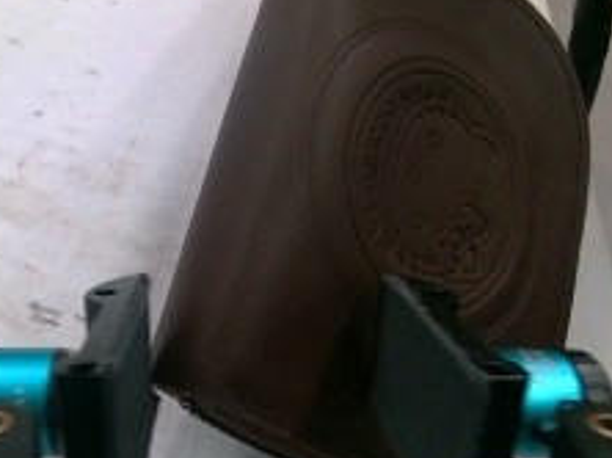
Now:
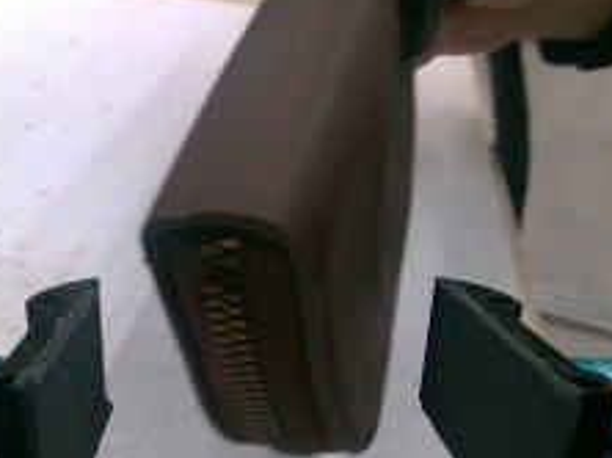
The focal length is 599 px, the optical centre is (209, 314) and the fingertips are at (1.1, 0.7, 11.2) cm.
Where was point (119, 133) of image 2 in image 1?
[170, 13]
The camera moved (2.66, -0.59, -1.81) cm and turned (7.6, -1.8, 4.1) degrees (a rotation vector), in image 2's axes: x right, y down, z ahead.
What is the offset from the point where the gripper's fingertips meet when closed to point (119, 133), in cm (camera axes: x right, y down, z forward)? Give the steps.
Same point in image 1: (170, 13)
Lens distortion: small
Without the rotation = (170, 13) rotated by (-7.6, 1.8, -4.1) degrees = (173, 110)
Shift in x = 173 − 119 = 54 px
Pixels from centre = 173 − 209 = -36 px
Depth = (focal length × move right − pixels from centre × move ahead) / shift = (599 × 2.66 − (-36) × (-1.81)) / 54 = (1593.34 − 65.16) / 54 = 1528.18 / 54 = 28.3 cm
Right of the camera = (x − centre x) × depth / focal length = (119 − 209) × 28.3 / 599 = -4.3 cm
Down from the camera = (y − centre y) × depth / focal length = (133 − 314) × 28.3 / 599 = -8.6 cm
Offset = (right, down, depth) − fingertips = (-4.3, -8.6, 28.3) − (1.1, 0.7, 11.2) = (-5.4, -9.3, 17.1) cm
Between the fingers? no
